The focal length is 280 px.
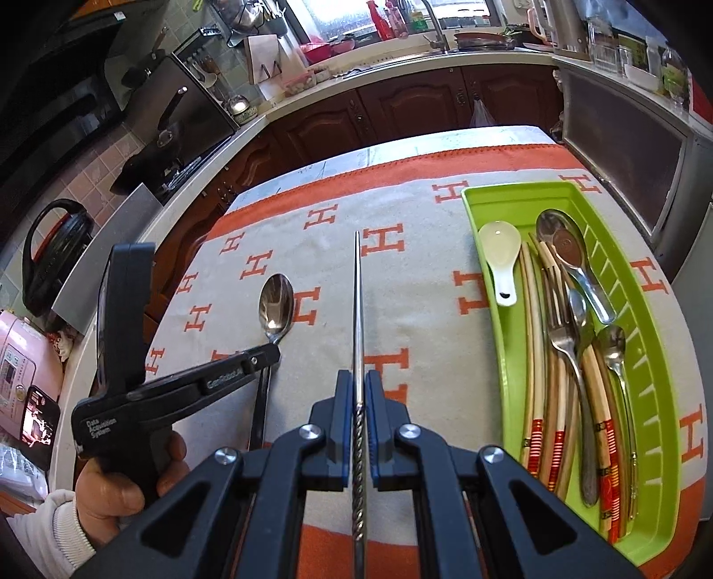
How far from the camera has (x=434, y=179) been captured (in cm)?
31.4

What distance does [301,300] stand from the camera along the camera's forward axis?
271 mm

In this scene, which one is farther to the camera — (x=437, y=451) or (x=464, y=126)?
(x=464, y=126)

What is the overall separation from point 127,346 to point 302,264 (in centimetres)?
22.3

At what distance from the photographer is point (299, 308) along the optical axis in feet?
0.872

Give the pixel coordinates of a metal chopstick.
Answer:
(357,302)

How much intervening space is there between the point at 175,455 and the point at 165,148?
2.721 ft

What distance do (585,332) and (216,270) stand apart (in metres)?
0.454

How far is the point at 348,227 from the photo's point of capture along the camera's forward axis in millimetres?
313

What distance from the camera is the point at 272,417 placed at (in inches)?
8.12

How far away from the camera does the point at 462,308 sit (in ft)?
0.663

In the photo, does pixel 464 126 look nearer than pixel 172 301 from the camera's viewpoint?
No

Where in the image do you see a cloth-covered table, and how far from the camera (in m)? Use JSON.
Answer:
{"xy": [311, 249], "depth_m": 0.315}

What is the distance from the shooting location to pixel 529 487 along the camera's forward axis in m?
0.048

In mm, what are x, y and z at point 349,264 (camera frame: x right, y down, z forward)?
(-8, -44, 277)

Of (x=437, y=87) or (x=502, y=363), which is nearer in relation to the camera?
(x=502, y=363)

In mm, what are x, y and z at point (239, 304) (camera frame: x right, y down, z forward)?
(-142, -3, 309)

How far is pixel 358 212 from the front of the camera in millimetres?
325

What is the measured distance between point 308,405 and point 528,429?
16.0 centimetres
